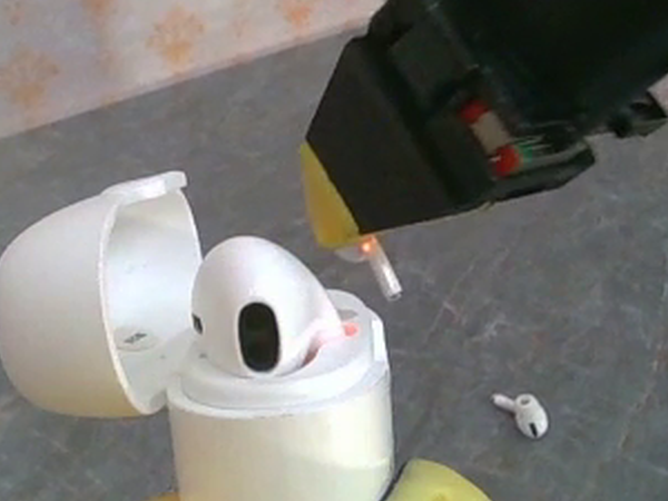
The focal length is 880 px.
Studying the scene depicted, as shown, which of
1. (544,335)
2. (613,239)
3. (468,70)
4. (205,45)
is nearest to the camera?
(468,70)

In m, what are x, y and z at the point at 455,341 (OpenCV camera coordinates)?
(0.070, 0.052, 0.518)

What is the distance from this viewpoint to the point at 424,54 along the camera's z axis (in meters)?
0.217

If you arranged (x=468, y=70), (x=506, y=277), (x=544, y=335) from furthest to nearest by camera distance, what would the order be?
(x=506, y=277) > (x=544, y=335) > (x=468, y=70)

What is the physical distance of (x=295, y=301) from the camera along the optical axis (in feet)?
0.258

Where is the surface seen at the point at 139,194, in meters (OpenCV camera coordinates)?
(-0.020, -0.006, 0.090)

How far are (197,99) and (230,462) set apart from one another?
68.1 cm

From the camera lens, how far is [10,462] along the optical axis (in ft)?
1.372

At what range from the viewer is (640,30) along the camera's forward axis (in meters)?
0.209

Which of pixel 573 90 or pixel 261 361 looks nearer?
pixel 261 361

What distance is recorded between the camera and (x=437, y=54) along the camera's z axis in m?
0.214

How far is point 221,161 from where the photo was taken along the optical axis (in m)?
0.654

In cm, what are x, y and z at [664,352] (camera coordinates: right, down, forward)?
(19.2, 5.9, 52.6)

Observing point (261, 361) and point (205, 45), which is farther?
point (205, 45)

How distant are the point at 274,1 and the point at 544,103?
62.5 cm

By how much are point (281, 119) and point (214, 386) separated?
64.9 centimetres

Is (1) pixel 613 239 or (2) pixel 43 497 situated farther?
(1) pixel 613 239

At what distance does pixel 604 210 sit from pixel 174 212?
1.908 ft

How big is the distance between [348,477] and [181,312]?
33 mm

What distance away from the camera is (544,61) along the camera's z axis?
22.1 centimetres

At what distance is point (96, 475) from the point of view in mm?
417

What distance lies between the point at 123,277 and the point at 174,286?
0.035 ft

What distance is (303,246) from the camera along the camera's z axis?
0.577m
